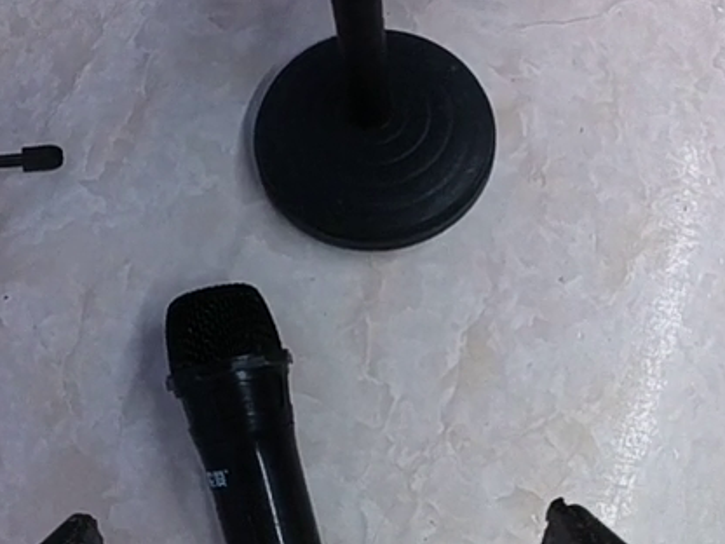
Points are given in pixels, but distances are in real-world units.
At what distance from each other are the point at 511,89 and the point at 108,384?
0.238m

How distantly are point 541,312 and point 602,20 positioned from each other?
0.164m

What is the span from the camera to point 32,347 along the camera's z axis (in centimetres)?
26.7

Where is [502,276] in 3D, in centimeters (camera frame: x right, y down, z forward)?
(6.2, 0.2, 26.9)

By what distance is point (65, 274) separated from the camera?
0.900ft

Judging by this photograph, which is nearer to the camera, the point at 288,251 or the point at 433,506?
the point at 433,506

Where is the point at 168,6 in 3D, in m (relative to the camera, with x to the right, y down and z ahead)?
(-0.106, -0.147, 0.307)

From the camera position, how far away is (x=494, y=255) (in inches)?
10.69

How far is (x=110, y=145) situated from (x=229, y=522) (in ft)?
0.625

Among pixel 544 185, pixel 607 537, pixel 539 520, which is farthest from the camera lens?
pixel 544 185

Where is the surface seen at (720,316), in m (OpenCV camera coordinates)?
(0.172, 0.023, 0.262)

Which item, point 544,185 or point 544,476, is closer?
point 544,476

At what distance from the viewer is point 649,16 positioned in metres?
0.298

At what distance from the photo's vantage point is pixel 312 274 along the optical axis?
0.892 ft

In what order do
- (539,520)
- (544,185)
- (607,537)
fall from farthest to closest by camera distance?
(544,185) > (539,520) > (607,537)

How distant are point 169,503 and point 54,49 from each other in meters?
0.251

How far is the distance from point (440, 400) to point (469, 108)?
5.15 inches

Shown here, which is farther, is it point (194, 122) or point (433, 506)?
point (194, 122)

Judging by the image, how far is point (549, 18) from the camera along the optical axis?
11.75 inches

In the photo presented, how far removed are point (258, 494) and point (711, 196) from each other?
251 millimetres

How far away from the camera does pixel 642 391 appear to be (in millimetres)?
256

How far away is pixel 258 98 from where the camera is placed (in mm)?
291

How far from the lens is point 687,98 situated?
28.7 cm
